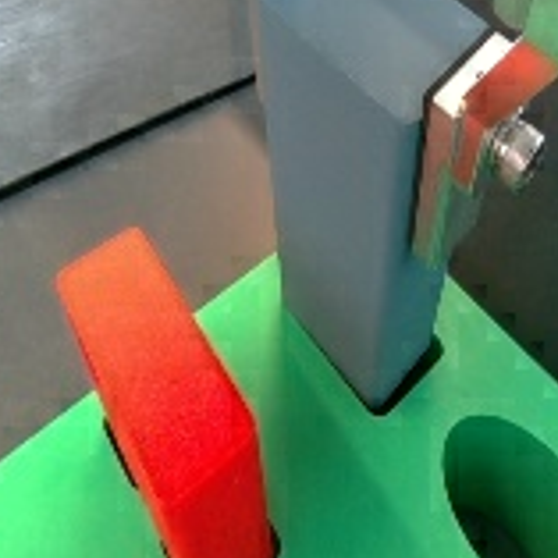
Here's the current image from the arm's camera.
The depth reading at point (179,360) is 5.3 inches.
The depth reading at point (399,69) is 4.3 inches.
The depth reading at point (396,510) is 6.5 inches.
